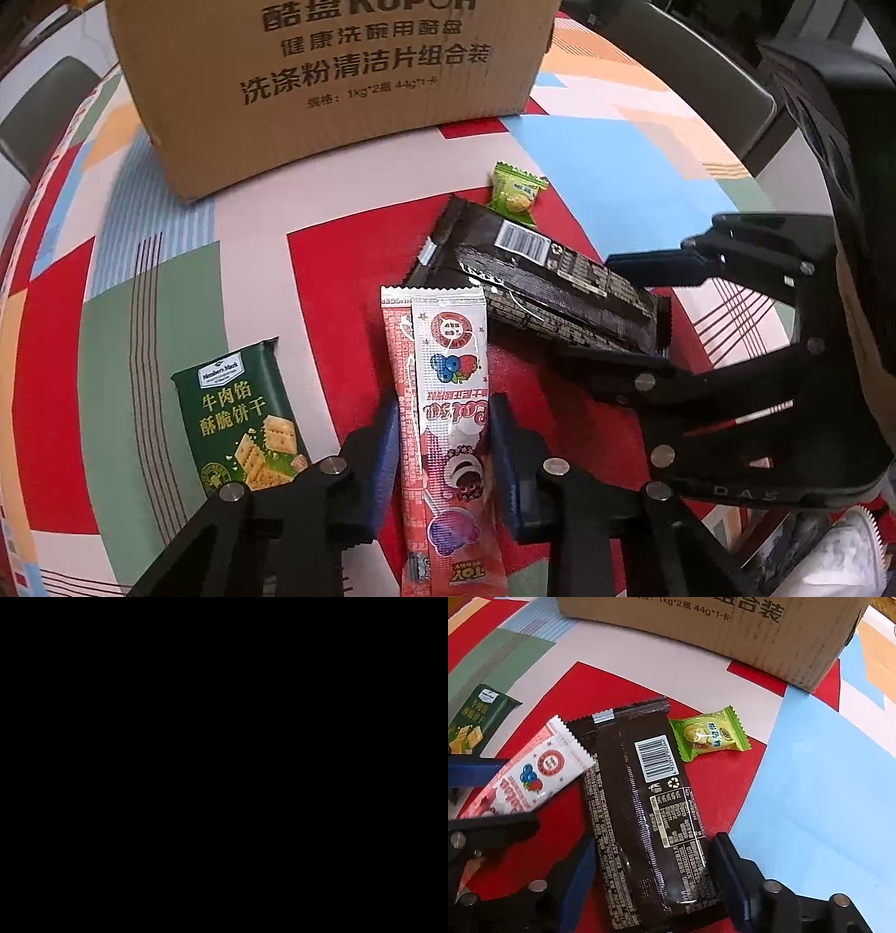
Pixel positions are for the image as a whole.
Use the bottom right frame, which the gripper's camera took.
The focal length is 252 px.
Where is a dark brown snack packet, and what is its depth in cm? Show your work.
Location: (647, 815)
Edges: (595, 835), (696, 807)
Size in the image = sqrt((696 - 595)**2 + (835 - 807)**2) = 105 px
Actual size ~ 4.9 cm
Distance from the camera = focal length * actual size / size in the image = 252 * 4.9 / 105 = 11.8 cm
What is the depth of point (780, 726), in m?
0.15
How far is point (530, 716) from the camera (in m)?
0.16
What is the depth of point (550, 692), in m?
0.17
